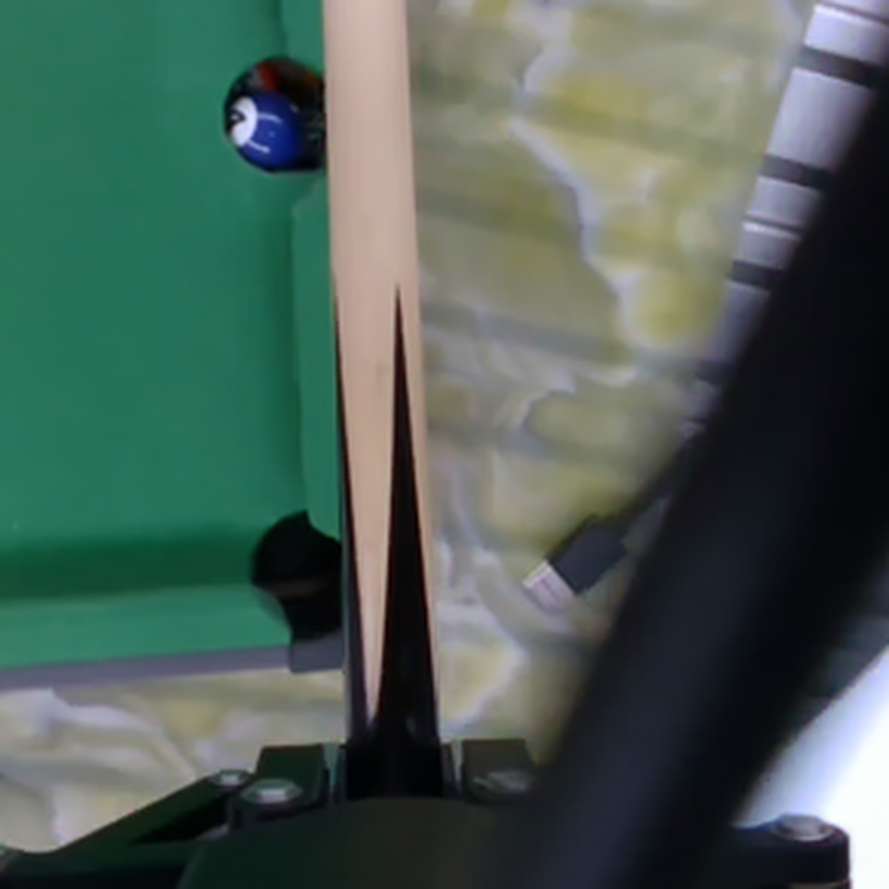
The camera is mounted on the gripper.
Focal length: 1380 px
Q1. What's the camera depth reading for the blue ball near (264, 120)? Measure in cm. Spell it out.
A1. Forty-two centimetres

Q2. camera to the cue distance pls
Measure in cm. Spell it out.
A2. Seventeen centimetres

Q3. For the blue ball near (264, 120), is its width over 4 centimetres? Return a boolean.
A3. False

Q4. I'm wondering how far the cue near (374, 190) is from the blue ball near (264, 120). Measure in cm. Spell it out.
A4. Twenty-seven centimetres

